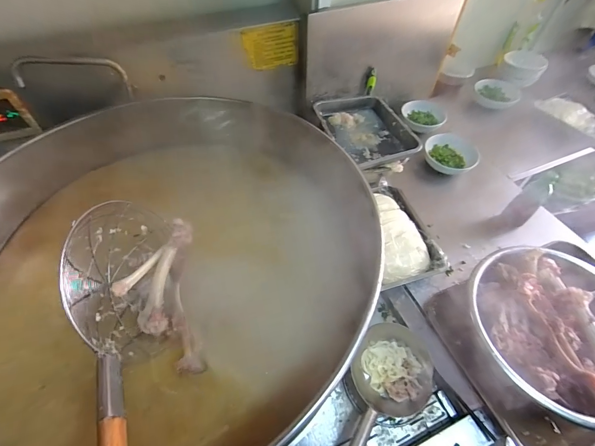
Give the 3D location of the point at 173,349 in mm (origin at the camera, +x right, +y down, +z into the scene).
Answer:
(-253, 259, 622)

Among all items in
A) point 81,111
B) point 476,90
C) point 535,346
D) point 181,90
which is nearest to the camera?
point 535,346

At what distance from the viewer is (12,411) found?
547mm

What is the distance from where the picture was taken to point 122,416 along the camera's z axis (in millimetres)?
431

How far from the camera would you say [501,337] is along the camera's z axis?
0.649 m

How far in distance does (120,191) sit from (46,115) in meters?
0.289

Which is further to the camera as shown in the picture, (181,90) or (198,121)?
(181,90)

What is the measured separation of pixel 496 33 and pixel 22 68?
6.110 feet

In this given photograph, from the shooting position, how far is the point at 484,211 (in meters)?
1.054

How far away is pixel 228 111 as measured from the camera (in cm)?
88.6

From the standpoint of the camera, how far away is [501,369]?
0.635 m

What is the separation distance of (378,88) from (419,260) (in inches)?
26.72

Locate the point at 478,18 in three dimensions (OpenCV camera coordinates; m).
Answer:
(0.880, -0.995, 1.476)

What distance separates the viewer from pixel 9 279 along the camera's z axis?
0.711 metres

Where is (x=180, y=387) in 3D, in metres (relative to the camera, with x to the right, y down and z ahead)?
(-0.224, 0.315, 0.582)

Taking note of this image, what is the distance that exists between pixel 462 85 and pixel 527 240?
81.1cm

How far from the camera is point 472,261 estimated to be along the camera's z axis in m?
0.913

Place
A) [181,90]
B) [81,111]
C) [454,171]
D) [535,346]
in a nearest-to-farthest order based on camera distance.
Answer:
[535,346], [81,111], [454,171], [181,90]

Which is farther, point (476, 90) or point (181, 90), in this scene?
point (476, 90)

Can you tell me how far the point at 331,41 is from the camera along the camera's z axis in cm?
96.7

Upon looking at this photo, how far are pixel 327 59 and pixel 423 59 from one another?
0.397m

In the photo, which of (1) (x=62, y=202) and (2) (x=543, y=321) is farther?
(1) (x=62, y=202)

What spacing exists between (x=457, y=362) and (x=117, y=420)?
717 mm
